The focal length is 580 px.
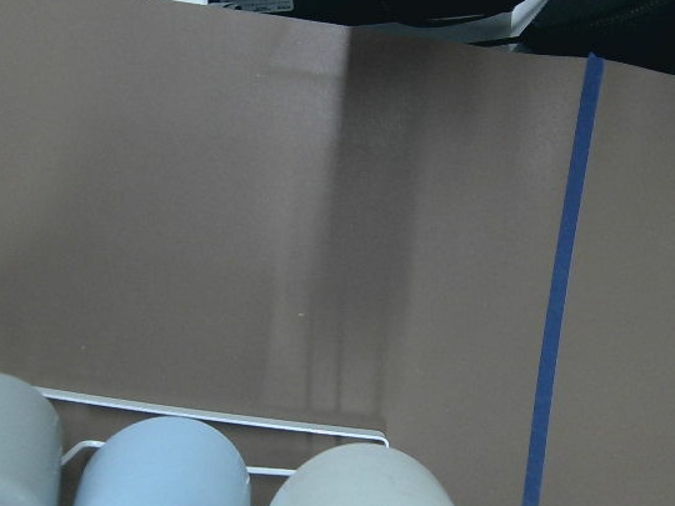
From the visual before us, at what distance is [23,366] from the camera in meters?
0.333

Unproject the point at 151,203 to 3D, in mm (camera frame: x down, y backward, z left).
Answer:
(-30, -343, 110)

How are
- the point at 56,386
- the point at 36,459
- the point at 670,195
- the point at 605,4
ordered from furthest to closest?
the point at 605,4, the point at 670,195, the point at 56,386, the point at 36,459

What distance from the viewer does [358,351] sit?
0.343 m

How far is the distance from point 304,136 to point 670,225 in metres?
0.230

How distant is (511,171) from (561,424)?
155 millimetres

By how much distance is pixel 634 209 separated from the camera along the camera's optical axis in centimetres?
35.5

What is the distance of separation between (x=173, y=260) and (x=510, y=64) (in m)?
0.237

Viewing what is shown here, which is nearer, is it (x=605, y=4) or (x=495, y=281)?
(x=495, y=281)

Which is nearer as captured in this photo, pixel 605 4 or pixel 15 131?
pixel 15 131

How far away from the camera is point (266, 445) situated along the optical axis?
33.6cm

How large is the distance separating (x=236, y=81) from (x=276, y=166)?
57mm

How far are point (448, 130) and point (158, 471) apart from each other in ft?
0.819

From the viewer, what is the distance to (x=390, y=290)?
0.346m

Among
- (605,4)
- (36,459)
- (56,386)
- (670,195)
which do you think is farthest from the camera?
(605,4)

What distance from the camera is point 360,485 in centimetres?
16.1

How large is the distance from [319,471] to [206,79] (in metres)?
0.256

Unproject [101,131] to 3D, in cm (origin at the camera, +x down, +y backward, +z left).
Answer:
(-7.2, -34.4, 14.1)

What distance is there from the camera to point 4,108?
1.123ft

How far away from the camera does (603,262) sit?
0.353 m

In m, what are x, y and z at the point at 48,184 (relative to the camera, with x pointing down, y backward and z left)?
(-0.041, -0.341, 0.171)

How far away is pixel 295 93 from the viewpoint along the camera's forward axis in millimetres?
351

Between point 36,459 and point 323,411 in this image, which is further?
point 323,411
